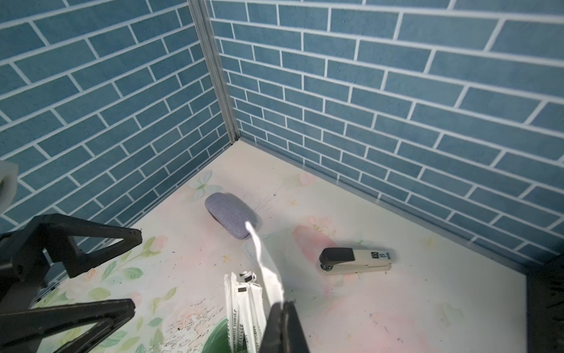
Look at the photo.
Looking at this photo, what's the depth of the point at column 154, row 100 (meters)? The depth of the point at column 154, row 100 is 0.580 m.
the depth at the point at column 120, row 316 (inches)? The z-distance from the camera to the point at column 120, row 316 is 6.1 in.
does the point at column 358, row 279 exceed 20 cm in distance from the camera Yes.
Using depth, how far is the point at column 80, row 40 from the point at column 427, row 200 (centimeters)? The point at column 427, row 200 lies at a distance from the point at column 80, row 40 of about 80.2 cm.
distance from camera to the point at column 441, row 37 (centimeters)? The estimated depth of the point at column 441, row 37 from the camera is 35.1 cm.
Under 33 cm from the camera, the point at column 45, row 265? Yes.
